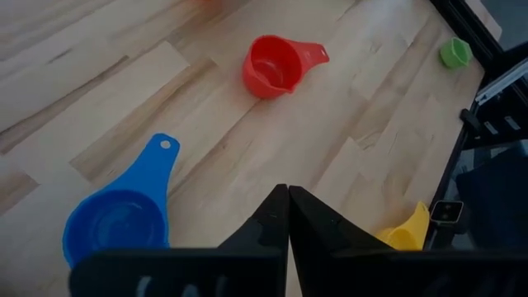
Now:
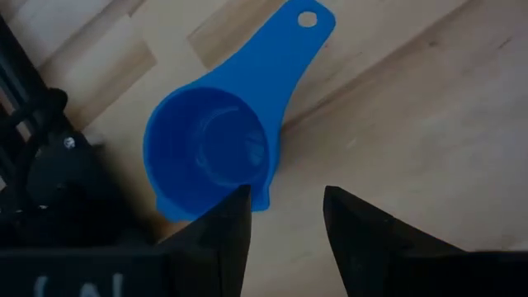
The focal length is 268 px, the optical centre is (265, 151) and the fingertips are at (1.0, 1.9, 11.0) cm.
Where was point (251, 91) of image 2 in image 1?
[144, 186]
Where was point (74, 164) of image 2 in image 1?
out of view
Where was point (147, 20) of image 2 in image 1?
[25, 155]
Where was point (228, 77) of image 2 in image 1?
[130, 181]
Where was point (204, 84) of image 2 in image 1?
[114, 188]
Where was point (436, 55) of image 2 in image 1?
[226, 152]
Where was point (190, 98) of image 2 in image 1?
[100, 200]
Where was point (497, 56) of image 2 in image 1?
[249, 149]
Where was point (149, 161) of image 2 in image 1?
[68, 247]
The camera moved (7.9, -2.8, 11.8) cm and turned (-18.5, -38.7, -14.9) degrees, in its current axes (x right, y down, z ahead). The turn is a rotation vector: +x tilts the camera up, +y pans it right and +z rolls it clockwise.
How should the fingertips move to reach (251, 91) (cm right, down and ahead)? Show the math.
In image 1: (144, 186)
Lens distortion: small
With the camera's turn undone = (144, 186) rotated by (18.5, 38.7, 14.9) degrees = (340, 89)
Shift in x = 340 − 251 = 89 px
Pixels from centre = 340 − 265 = 75 px
Depth = (focal length × move right − pixels from centre × move ahead) / shift = (268 × 7.9 − 75 × 11.8) / 89 = (2117.2 − 885) / 89 = 1232.2 / 89 = 13.8 cm
Right of the camera = (x − centre x) × depth / focal length = (251 − 265) × 13.8 / 268 = -0.7 cm
Down from the camera = (y − centre y) × depth / focal length = (91 − 151) × 13.8 / 268 = -3.1 cm
From the fingertips = (right, down, depth) − fingertips = (-0.7, -3.1, 13.8) − (1.0, 1.9, 11.0) = (-1.7, -5.0, 2.8) cm
Is that point where the fingertips would close? no
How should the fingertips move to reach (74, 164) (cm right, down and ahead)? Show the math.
In image 1: out of view, so can't triangulate
Depth by eye ≈ 20.3 cm
Right of the camera ≈ -14.7 cm
Down from the camera ≈ 1.0 cm
From the fingertips = (right, down, depth) − fingertips = (-14.7, 1.0, 20.3) − (1.0, 1.9, 11.0) = (-15.7, -0.9, 9.3) cm
Is that point where the fingertips would close? no
